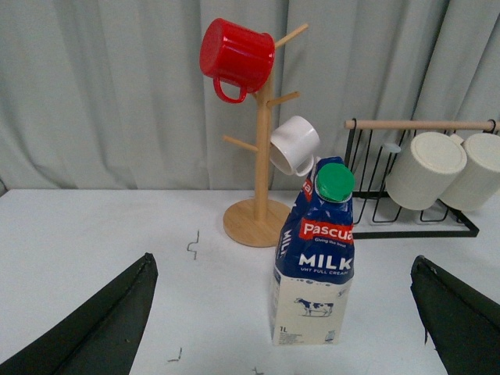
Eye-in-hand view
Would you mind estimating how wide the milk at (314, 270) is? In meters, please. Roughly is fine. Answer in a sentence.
To grasp the milk at (314, 270), the gripper must open about 0.07 meters.

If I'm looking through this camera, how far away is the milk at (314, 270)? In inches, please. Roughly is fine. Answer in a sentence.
In camera coordinates, the milk at (314, 270) has a depth of 11 inches.

